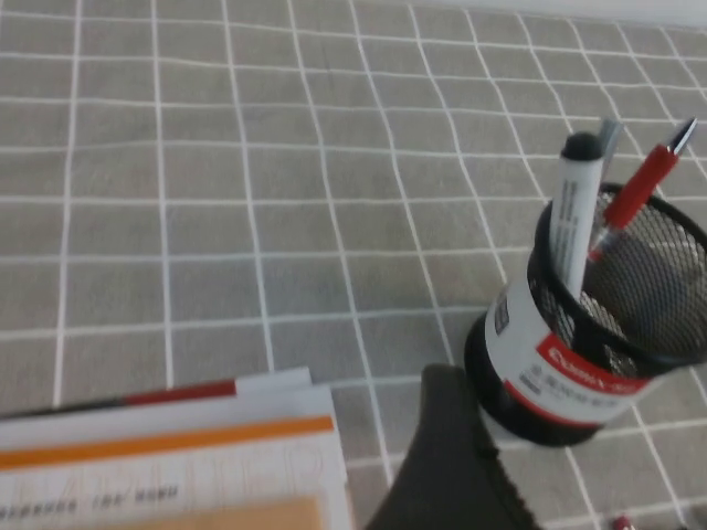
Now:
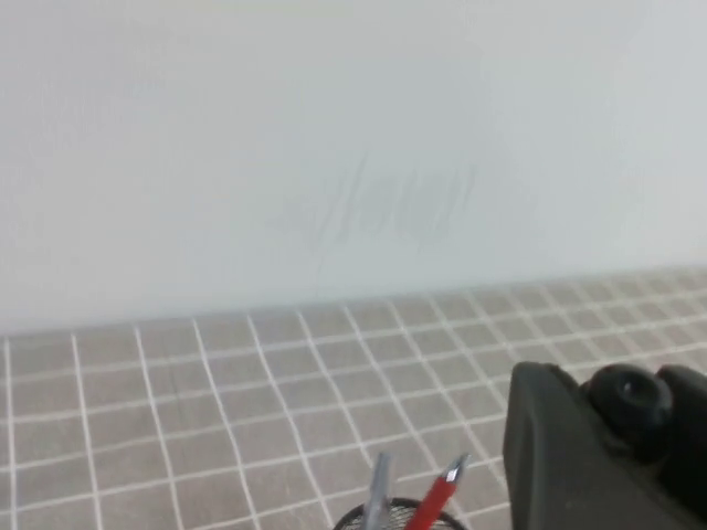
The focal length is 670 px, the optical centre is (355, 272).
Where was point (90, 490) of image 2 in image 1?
[238, 140]
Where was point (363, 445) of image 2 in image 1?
[526, 157]
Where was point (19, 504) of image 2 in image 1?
[165, 138]
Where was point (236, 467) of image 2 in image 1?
[389, 151]
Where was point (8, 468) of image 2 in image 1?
[153, 104]
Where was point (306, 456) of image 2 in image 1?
[463, 156]
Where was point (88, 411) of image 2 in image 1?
[236, 66]
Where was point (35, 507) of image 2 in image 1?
[183, 145]
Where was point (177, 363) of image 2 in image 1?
[329, 38]
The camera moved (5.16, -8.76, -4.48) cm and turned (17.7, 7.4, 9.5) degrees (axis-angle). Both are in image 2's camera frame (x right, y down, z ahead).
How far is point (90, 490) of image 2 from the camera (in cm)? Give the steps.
In image 1: (238, 140)
Lens distortion: small
With the camera's turn undone = (238, 140) rotated by (-17.7, -7.4, -9.5) degrees = (144, 377)
Shift in y = 377 - 490 = -113 px
Pixels from centre = 377 - 272 = 105 px
Depth = (focal length · move down - pixels from centre · move ahead) / shift = (670 · (-8.76) - 105 · (-4.48)) / (-113) = (-5869.2 - (-470.4)) / (-113) = -5398.8 / (-113) = 47.8 cm
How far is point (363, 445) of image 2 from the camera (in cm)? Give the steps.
In image 1: (526, 157)
Lens distortion: small
With the camera's turn undone = (526, 157) rotated by (-17.7, -7.4, -9.5) degrees = (431, 346)
Shift in y = 346 - 445 = -99 px
Pixels from centre = 346 - 272 = 74 px
Depth = (focal length · move down - pixels from centre · move ahead) / shift = (670 · (-8.76) - 74 · (-4.48)) / (-99) = (-5869.2 - (-331.52)) / (-99) = -5537.68 / (-99) = 55.9 cm
